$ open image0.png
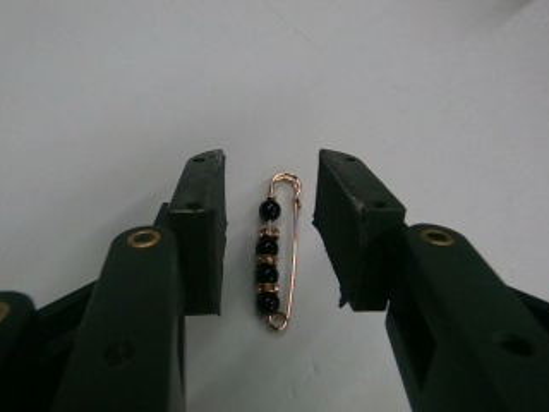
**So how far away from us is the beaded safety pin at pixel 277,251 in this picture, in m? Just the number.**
0.124

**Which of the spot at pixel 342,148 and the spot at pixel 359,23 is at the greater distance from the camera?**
spot at pixel 359,23

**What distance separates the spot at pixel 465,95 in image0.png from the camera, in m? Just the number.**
0.176

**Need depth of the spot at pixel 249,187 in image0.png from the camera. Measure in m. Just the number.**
0.136

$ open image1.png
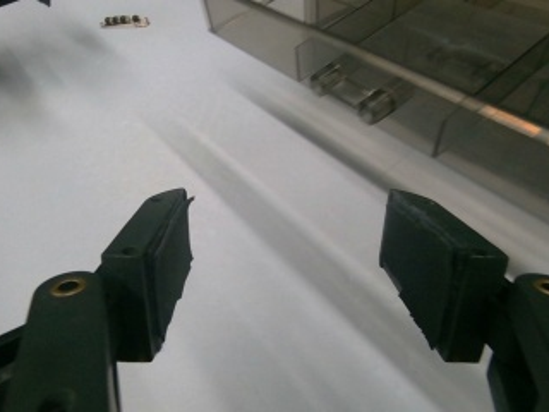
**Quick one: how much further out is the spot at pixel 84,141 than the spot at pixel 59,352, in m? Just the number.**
0.213

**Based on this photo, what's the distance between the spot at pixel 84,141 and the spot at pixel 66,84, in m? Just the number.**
0.088

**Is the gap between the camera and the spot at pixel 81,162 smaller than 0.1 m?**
No.

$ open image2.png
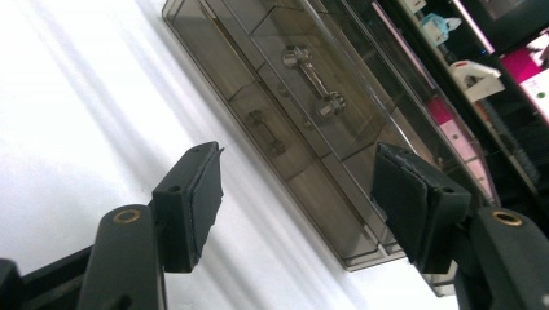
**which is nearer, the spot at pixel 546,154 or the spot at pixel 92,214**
spot at pixel 92,214

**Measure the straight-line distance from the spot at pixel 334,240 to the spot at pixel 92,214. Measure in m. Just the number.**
0.152

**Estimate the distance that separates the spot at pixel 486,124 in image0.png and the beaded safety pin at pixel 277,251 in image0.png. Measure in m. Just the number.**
0.117

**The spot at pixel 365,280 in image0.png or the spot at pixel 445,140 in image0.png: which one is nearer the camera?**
spot at pixel 365,280 in image0.png

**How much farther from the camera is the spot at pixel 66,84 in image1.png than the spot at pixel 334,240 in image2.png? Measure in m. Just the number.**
0.111

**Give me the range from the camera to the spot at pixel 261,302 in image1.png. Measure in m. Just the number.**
0.178

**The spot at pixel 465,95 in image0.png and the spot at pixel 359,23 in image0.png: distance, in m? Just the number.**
0.060

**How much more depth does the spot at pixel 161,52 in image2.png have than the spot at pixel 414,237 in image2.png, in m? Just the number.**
0.116

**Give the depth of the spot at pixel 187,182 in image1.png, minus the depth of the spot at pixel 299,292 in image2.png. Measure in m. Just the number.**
0.056

